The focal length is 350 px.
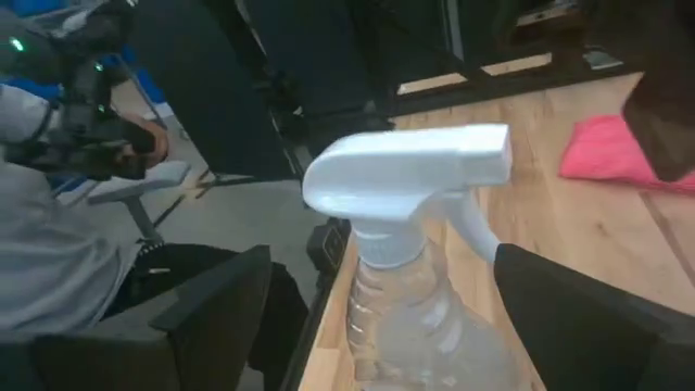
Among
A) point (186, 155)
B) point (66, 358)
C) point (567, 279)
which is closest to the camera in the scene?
point (66, 358)

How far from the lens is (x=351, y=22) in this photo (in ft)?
2.315

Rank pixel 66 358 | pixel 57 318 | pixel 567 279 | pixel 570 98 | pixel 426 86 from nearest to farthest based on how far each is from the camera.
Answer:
1. pixel 66 358
2. pixel 567 279
3. pixel 57 318
4. pixel 570 98
5. pixel 426 86

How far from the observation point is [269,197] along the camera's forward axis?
2.192m

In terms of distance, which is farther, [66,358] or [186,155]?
[186,155]

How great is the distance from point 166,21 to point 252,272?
7.252 ft

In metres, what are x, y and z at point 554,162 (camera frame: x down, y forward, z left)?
(-0.051, 0.513, -0.301)

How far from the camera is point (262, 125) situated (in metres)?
2.114

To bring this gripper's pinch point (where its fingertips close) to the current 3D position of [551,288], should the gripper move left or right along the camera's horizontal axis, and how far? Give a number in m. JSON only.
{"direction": "right", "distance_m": 0.036}

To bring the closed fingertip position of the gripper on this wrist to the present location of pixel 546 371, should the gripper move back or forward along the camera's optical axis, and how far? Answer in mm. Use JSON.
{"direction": "back", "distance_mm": 26}

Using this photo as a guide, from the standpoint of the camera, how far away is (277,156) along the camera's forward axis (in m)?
2.233

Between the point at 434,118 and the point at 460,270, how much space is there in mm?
424

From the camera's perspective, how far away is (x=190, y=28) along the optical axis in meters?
1.826

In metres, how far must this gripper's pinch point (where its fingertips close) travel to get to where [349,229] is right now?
0.424

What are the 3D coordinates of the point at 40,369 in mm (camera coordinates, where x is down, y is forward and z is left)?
(18, 36, 32)

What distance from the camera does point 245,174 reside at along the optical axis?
8.094ft

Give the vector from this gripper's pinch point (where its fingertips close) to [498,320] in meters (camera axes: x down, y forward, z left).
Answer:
(0.106, 0.243, -0.141)

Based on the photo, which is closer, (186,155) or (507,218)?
(507,218)

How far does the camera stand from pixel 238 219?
6.877 ft

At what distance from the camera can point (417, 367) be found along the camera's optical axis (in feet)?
0.608

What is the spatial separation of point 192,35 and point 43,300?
174.7cm

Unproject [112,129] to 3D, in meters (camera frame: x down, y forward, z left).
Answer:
(-0.075, 0.391, 0.264)

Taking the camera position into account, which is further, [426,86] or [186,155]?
[186,155]

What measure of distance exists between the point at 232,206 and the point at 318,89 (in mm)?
1610

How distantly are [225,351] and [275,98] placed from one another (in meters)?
0.850

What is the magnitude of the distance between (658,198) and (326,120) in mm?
653

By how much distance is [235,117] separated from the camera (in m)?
2.148
